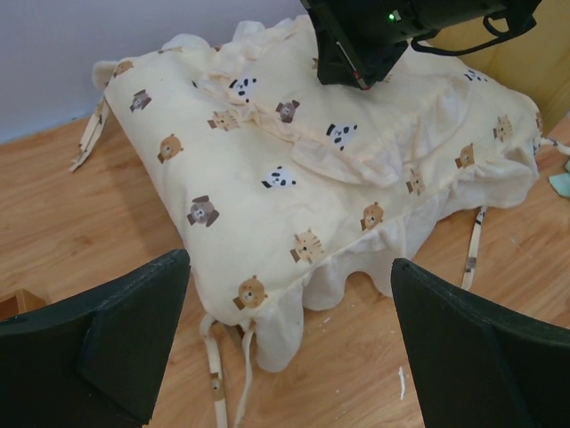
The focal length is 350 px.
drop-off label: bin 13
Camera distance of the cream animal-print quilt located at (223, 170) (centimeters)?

roughly 32.6 centimetres

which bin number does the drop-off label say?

bin 13

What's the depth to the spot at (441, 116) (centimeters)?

roughly 37.3 centimetres

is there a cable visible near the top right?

Yes, a black cable loops along the dark device there.

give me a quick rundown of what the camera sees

A cream cloth printed with animal faces and edged with a ruffle lies rumpled, with strap-like ties sticking out from its edges. Two dark gripper fingers come in from the bottom corners, and a black device with a cable is at the top.

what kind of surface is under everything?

It's a brown, wood-look surface.

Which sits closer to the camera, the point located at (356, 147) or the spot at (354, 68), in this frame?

the spot at (354, 68)

